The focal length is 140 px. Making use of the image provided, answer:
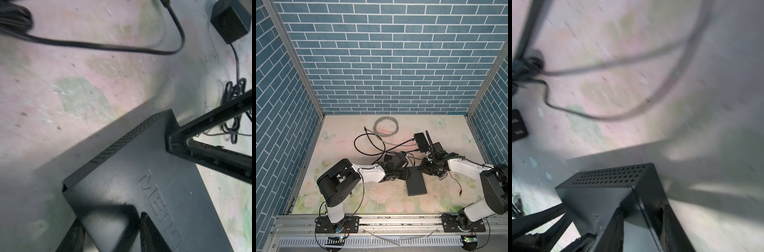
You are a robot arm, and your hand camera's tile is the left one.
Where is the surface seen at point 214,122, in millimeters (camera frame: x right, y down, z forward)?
(55, -1, 97)

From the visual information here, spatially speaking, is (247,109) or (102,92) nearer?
(247,109)

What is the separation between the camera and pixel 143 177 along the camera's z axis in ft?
0.32

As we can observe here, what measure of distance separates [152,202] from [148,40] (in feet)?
0.48

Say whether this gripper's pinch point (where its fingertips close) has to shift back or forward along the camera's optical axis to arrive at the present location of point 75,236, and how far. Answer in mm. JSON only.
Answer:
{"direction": "back", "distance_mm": 22}

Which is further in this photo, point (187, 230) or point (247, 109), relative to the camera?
point (187, 230)

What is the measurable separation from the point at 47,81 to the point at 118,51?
0.231ft

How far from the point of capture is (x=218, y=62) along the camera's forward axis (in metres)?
0.23

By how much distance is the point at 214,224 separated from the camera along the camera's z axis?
0.462 feet

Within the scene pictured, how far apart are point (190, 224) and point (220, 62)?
0.22 metres

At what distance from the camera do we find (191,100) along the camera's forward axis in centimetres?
18.5

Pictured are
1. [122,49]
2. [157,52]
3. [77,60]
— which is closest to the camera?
[77,60]

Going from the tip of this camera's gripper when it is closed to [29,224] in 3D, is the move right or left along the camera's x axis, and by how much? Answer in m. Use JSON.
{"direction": "left", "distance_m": 0.052}

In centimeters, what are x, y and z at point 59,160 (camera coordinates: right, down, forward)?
(-4.8, 2.3, 9.6)

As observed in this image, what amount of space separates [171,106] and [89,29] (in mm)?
106

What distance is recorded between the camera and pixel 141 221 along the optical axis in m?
0.08

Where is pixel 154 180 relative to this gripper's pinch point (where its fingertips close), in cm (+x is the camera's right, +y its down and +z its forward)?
(3.1, -2.0, 1.5)

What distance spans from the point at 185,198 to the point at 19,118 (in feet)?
0.46

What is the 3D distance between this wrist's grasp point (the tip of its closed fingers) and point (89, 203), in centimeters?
2.4

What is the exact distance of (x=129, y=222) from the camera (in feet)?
0.29

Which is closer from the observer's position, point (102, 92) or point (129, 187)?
point (129, 187)

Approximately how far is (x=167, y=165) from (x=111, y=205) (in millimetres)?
55

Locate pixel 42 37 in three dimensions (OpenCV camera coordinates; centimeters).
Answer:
(-6.1, -5.9, 10.1)

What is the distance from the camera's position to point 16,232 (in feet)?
0.25

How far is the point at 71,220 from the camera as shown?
9.5 cm

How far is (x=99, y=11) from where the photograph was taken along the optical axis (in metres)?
0.13

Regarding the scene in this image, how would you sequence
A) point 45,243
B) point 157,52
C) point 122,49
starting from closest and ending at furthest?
point 45,243 < point 122,49 < point 157,52
